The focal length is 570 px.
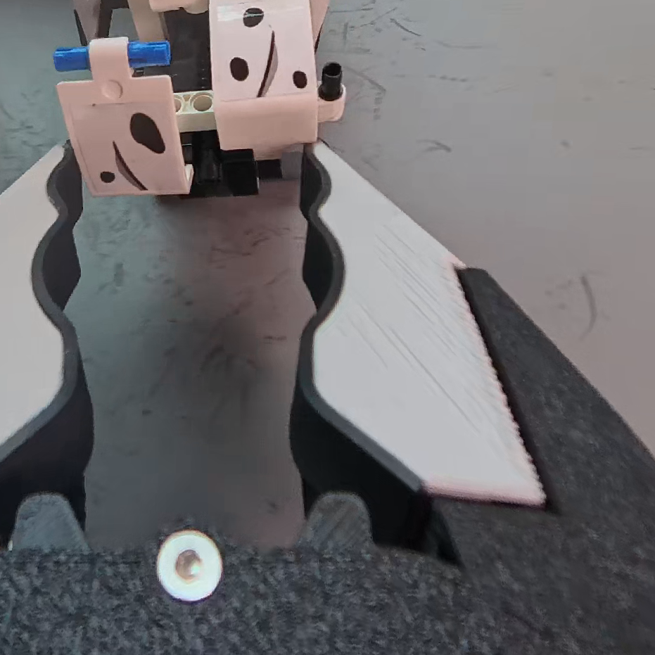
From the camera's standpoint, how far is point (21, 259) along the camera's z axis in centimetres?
8.4

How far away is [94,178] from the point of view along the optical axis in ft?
0.40

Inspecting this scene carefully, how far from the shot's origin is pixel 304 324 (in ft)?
0.60

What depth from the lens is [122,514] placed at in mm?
161

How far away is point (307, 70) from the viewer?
12.5 cm

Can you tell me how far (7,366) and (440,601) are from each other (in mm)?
55

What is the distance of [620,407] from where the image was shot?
186 millimetres

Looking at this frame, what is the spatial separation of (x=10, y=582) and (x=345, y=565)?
3.0 centimetres

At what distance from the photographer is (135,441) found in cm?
16.7

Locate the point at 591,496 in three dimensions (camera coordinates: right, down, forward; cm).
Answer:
(2.6, 1.6, 7.5)

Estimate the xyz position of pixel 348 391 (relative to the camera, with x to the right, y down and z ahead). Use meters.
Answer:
(0.001, 0.007, 0.079)

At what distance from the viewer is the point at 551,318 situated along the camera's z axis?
19.2 centimetres

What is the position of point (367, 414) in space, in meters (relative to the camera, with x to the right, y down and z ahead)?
(0.004, 0.010, 0.077)

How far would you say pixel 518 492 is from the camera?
0.07 m
